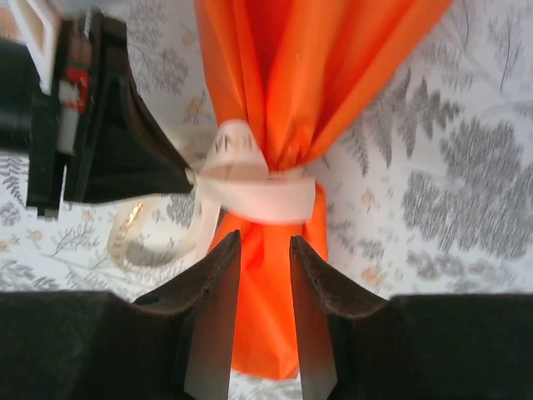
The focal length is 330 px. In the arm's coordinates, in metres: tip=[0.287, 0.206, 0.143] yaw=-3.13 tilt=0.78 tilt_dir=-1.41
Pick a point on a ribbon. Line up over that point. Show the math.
Ribbon: pixel (258, 196)
Spot straight below the gripper: (277, 221)
Gap right in the image ≈ -0.012 m
Gap up in the image ≈ 0.015 m
Image right, in the arm's axes = (cos(yaw), sin(yaw)) = (cos(-3.13), sin(-3.13)) = (-1.000, -0.012)
Image up, in the arm's axes = (-sin(yaw), cos(yaw)) = (0.012, -1.000)
Move = gap right × image right + gap up × image up = -0.012 × (-1.000, -0.012) + 0.015 × (0.012, -1.000) = (0.012, -0.015) m
Goal = tip + move = (0.287, 0.206) + (0.012, -0.015) = (0.299, 0.191) m
Length of the move = √(0.012² + (-0.015)²) = 0.019 m
Already lined up (within 0.02 m)? 0.019 < 0.02, so yes
